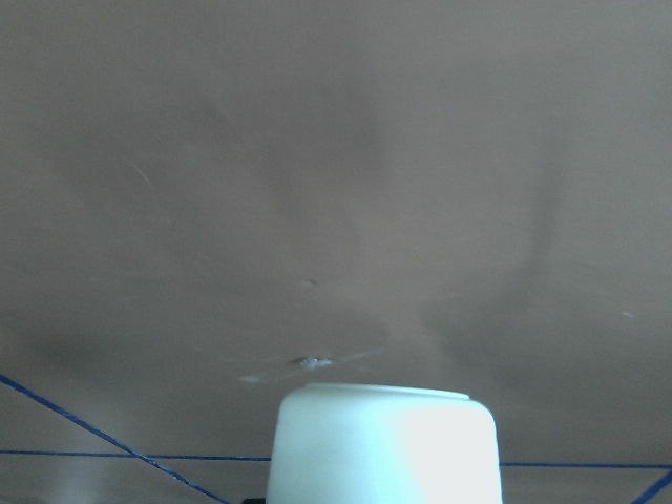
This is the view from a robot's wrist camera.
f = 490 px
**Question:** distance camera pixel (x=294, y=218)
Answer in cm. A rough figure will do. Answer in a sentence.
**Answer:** Pixel (x=294, y=218) sits about 15 cm away.

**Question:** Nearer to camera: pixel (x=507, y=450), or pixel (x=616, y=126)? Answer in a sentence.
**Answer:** Pixel (x=616, y=126) is closest.

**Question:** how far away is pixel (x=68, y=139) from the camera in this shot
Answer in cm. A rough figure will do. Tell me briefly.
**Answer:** Roughly 13 cm from the viewpoint.

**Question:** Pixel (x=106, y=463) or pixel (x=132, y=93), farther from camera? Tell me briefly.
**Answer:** Pixel (x=106, y=463), I'd say.

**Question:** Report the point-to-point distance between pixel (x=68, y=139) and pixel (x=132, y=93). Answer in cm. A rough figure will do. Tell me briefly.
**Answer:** Estimated: 3 cm.

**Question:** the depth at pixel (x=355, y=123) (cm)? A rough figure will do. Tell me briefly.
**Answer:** 12 cm from the camera.

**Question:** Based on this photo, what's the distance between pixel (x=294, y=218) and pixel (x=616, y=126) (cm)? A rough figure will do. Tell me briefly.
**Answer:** Looks like 9 cm.

